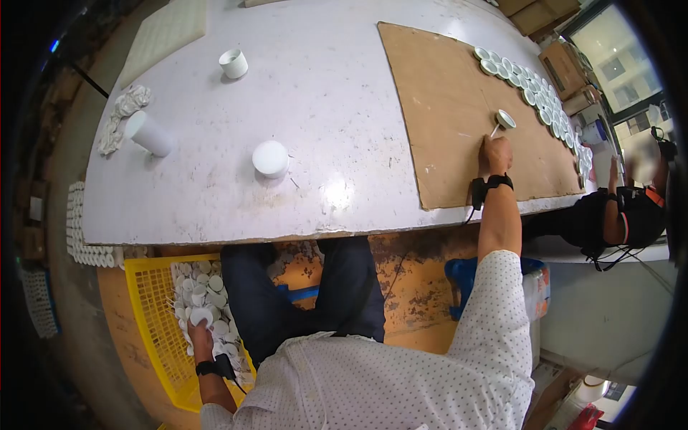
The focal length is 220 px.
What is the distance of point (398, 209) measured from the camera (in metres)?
0.431

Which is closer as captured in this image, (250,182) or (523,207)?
(250,182)

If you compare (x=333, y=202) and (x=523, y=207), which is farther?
(x=523, y=207)

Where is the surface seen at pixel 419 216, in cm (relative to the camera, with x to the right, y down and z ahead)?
(14.5, 1.0, 43.6)

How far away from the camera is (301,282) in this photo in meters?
1.089

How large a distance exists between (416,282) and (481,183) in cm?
92.2

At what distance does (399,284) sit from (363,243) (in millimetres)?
734

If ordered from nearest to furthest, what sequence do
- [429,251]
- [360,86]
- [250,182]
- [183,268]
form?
[250,182], [360,86], [183,268], [429,251]

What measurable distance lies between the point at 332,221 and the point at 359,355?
241 millimetres

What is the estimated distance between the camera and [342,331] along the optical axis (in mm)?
437

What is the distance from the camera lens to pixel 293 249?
43.40 inches

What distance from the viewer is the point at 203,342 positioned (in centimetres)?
37.7

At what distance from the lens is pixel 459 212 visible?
1.495 feet

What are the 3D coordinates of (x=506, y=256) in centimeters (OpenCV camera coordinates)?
(23.1, 6.6, 25.7)

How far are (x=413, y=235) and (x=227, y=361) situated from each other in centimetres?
107.2

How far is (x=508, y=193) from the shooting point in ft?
1.116

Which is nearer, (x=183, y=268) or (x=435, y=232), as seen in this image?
(x=183, y=268)

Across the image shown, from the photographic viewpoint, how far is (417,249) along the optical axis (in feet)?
3.938

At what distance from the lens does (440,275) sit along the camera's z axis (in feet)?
4.053

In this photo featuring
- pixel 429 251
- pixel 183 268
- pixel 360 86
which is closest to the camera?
pixel 360 86

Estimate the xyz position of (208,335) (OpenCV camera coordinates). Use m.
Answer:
(-0.378, 0.334, 0.435)

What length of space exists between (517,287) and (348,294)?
1.204 ft

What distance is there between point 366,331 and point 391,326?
32.20 inches
